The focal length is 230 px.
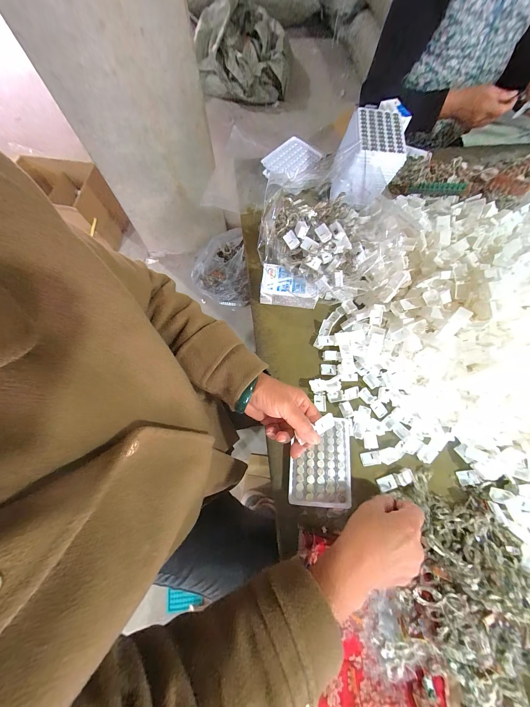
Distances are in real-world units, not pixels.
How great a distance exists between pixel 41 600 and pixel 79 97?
107.6 cm

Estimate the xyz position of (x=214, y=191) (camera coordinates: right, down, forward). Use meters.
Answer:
(-0.126, -0.403, 0.577)

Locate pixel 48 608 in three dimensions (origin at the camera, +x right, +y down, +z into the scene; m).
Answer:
(-0.120, 0.141, 0.129)

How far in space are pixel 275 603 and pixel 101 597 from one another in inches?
6.32

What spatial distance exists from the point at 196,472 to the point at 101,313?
17.8 centimetres

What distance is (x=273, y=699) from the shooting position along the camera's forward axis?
0.598 feet

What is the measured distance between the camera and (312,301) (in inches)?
16.92

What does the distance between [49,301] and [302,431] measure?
26.3 cm

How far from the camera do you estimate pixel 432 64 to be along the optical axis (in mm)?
578

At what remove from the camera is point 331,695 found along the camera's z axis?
27.4 cm

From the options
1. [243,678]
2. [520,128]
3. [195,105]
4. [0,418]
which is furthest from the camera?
[520,128]

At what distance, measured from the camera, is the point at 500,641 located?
0.290 m

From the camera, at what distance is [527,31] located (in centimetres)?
56.9

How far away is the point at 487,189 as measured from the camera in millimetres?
466

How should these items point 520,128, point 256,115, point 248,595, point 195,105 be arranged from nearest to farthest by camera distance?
point 248,595
point 195,105
point 520,128
point 256,115

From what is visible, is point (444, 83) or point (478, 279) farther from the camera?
point (444, 83)

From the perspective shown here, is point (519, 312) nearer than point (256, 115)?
Yes

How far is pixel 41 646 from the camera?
0.119m

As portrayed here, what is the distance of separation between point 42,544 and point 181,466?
0.415 ft

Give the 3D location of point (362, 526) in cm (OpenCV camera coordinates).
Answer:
(11.6, 20.5, 27.5)

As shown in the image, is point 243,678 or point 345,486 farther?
point 345,486

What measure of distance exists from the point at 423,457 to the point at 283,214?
46.8cm

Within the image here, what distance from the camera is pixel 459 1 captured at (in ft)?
1.594
